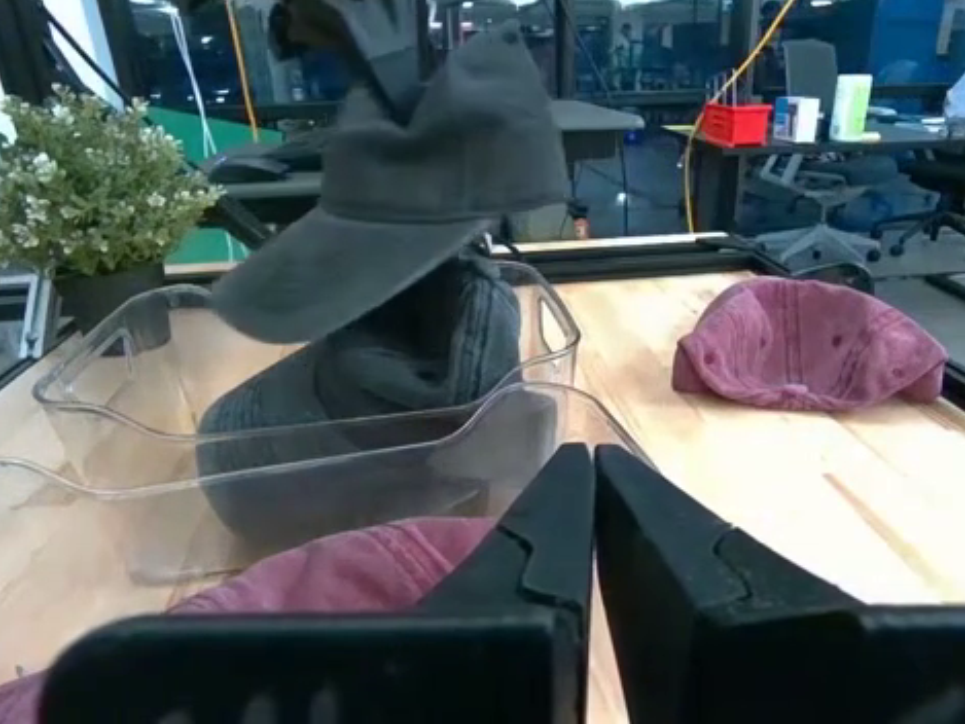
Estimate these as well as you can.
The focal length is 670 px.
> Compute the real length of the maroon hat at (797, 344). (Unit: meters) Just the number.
0.18
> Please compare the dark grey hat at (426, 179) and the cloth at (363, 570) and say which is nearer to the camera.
cloth
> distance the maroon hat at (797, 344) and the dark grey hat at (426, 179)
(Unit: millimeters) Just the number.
336
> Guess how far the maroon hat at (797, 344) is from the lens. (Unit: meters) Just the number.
0.52
